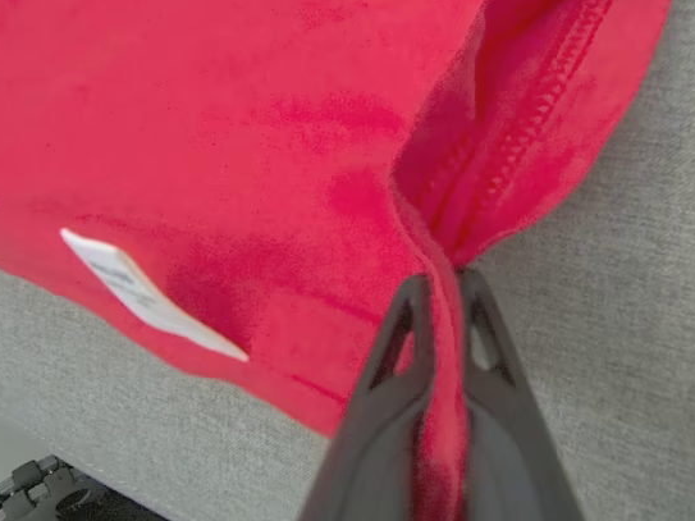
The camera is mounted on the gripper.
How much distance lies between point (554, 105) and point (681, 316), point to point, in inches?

2.1 inches

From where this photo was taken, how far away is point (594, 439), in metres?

0.131 metres

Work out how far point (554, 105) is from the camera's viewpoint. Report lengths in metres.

0.136 metres

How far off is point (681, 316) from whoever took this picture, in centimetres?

12.3 centimetres

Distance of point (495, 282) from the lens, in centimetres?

14.3 centimetres

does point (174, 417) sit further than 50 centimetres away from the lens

no

